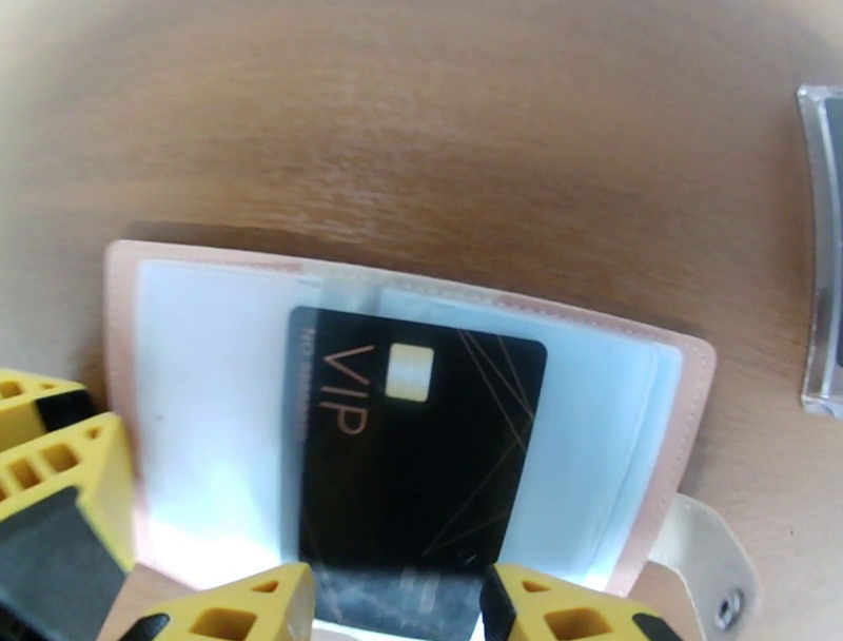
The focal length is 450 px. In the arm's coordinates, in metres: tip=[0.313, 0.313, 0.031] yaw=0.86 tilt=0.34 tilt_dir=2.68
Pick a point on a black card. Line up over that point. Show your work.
Black card: at (423, 473)
Going straight down, the gripper lands at: (428, 545)
Error right in the picture ≈ -0.001 m
Error up in the picture ≈ 0.019 m
Picture right, in the arm's axes = (cos(yaw), sin(yaw)) = (cos(0.86), sin(0.86)) = (0.652, 0.758)
Picture up, in the arm's axes = (-sin(yaw), cos(yaw)) = (-0.758, 0.652)
Move = error right × picture right + error up × picture up = -0.001 × (0.652, 0.758) + 0.019 × (-0.758, 0.652) = (-0.015, 0.012) m
New position = tip + move = (0.313, 0.313) + (-0.015, 0.012) = (0.298, 0.325) m
Distance to move = √((-0.015)² + 0.012²) = 0.019 m
Lined up already (within 0.02 m)? 0.019 < 0.02, so yes
